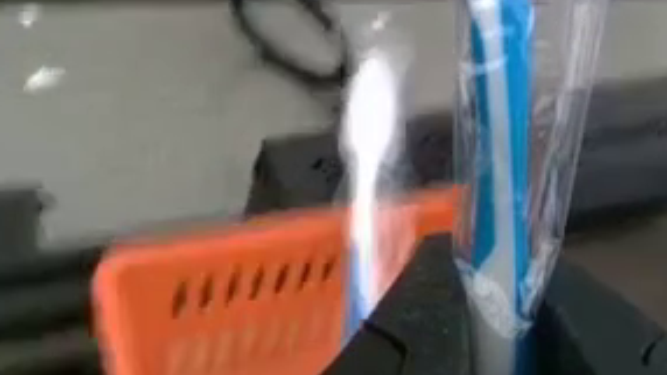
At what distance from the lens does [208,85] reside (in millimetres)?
1504

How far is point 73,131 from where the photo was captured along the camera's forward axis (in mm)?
1364

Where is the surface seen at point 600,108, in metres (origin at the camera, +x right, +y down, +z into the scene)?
(0.090, -0.027, 0.245)

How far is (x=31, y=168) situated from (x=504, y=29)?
1.319 meters

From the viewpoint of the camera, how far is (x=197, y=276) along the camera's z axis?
19.9 centimetres

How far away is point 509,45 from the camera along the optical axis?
0.087m

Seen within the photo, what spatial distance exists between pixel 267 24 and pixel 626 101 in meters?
1.393

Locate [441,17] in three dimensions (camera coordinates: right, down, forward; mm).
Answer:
(270, -422, 1831)

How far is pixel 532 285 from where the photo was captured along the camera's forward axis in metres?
0.086

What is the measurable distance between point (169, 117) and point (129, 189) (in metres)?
0.179

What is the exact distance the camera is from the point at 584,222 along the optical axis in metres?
0.293

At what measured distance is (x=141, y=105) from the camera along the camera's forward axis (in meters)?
1.433

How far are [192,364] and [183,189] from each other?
1.136 m

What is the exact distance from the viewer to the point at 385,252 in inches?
7.94

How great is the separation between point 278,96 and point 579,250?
1263 millimetres

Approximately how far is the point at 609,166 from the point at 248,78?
1316 mm

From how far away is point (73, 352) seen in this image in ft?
0.581

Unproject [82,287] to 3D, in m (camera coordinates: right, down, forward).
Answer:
(-0.069, 0.027, 0.221)
